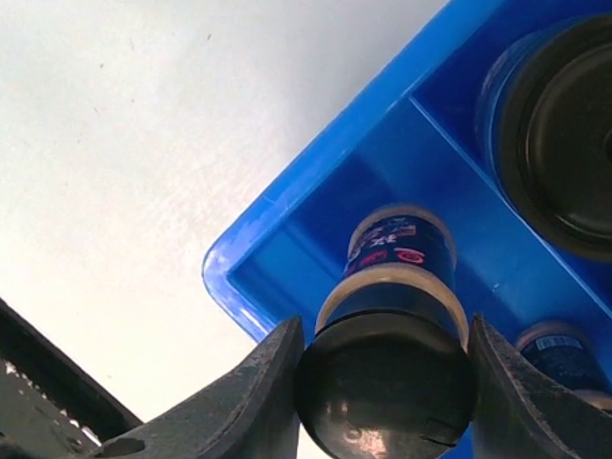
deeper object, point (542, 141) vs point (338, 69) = point (338, 69)
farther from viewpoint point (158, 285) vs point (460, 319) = point (158, 285)
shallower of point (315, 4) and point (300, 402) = point (300, 402)
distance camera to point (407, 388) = 119 mm
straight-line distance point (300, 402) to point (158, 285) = 192 mm
